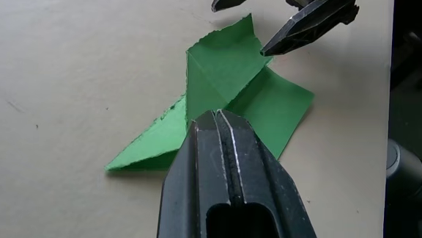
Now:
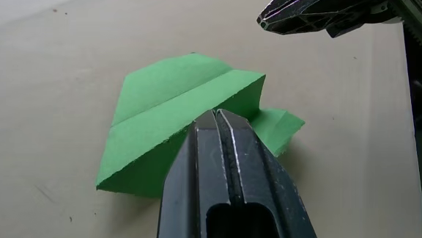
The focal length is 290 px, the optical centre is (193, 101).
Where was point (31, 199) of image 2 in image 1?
out of view
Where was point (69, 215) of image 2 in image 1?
[28, 118]
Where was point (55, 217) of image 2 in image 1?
[15, 119]
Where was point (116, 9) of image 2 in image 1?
out of view
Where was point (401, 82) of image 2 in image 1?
[380, 21]
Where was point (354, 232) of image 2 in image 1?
[310, 146]
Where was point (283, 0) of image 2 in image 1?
moved
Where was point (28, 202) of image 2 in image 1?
out of view
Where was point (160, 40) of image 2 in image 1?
out of view
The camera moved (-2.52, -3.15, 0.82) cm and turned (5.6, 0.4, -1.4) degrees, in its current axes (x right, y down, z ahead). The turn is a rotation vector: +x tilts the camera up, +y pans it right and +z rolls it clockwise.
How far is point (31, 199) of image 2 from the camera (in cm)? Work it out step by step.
Match in image 1: out of view, so can't triangulate
Depth by eye ≈ 12.8 cm
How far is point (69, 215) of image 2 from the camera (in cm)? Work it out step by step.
Match in image 1: (28, 118)
Lens distortion: small
Corrected for the turn = (28, 118) rotated by (-5.6, -0.4, 1.4) degrees = (23, 143)
Shift in y = 143 − 215 = -72 px
Pixels from centre = 143 − 101 = 42 px
Depth = (focal length × move down − pixels from centre × move ahead) ÷ shift = (290 × (-3.15) − 42 × 0.82) ÷ (-72) = (-913.5 − 34.44) ÷ (-72) = -947.94 ÷ (-72) = 13.2 cm
